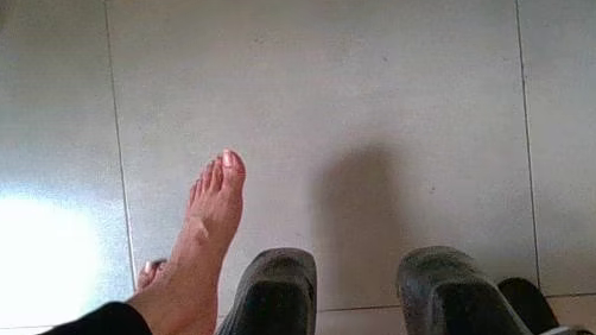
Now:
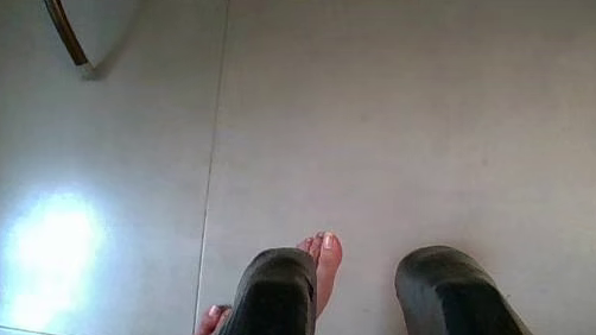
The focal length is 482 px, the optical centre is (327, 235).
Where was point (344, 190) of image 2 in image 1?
[253, 117]
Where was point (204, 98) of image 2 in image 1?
[96, 53]
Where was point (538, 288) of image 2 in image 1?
[460, 174]
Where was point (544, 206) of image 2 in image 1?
[450, 91]
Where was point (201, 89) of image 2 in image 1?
[90, 45]
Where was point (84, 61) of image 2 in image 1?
out of view
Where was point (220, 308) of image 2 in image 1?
[155, 263]
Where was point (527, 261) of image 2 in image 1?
[444, 150]
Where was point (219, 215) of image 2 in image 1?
[135, 170]
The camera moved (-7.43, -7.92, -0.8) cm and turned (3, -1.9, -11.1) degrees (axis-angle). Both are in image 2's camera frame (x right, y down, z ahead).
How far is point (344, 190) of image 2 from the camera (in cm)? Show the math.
Same point in image 1: (253, 117)
Lens distortion: small
With the camera's turn undone = (253, 117) rotated by (-3, 1.9, 11.1) degrees = (291, 133)
Disparity in y = 133 - 190 = -57 px
Pixels from centre = 133 - 235 = -102 px
Depth = (focal length × move down - pixels from centre × move ahead) / disparity = (482 × (-7.92) - (-102) × (-0.8)) / (-57) = (-3817.44 - 81.6) / (-57) = -3899.04 / (-57) = 68.4 cm
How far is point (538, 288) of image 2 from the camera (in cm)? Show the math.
Same point in image 1: (460, 174)
Lens distortion: small
With the camera's turn undone = (460, 174) rotated by (-3, 1.9, 11.1) degrees = (484, 227)
Disparity in y = 227 - 288 = -61 px
Pixels from centre = 227 - 235 = -8 px
Depth = (focal length × move down - pixels from centre × move ahead) / disparity = (482 × (-7.92) - (-8) × (-0.8)) / (-61) = (-3817.44 - 6.4) / (-61) = -3823.84 / (-61) = 62.7 cm
